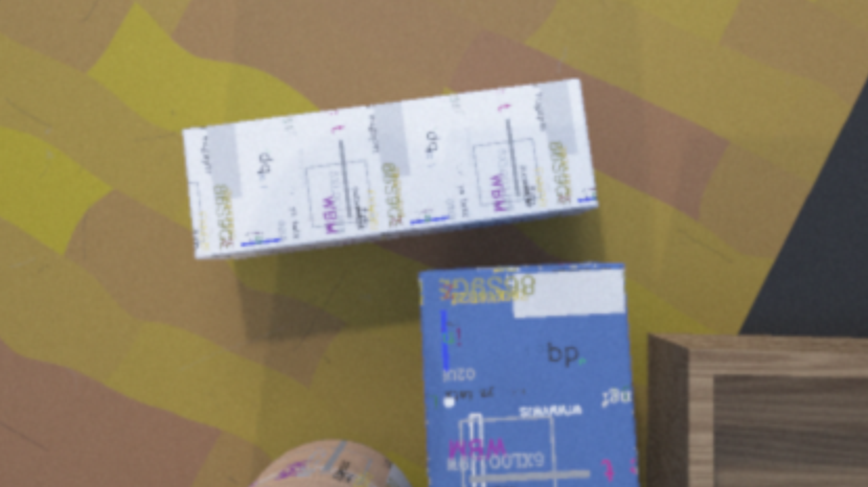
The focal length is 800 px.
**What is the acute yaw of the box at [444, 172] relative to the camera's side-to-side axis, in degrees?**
7 deg.

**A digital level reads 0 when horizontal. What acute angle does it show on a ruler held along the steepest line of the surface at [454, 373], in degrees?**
0 deg.

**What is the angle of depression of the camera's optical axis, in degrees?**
87 deg.

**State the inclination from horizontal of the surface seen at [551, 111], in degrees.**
0 deg.

